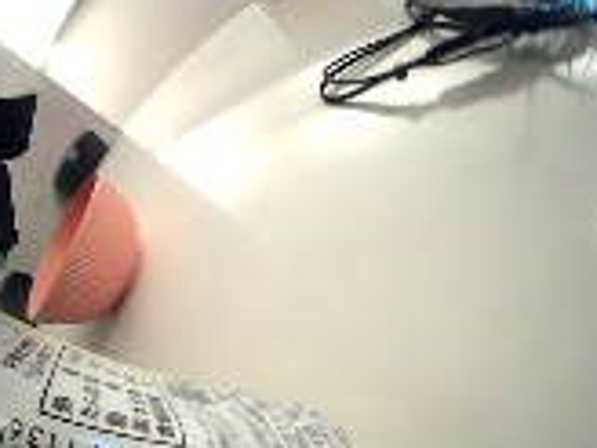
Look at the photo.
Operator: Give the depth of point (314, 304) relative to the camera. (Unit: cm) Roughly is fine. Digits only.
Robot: 13
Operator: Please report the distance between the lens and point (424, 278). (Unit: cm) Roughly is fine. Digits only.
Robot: 11
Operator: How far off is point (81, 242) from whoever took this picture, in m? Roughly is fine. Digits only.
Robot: 0.17
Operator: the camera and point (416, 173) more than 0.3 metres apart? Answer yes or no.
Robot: no
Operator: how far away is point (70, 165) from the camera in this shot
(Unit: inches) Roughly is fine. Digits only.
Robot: 21
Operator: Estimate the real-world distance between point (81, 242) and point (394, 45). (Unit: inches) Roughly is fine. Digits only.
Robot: 11
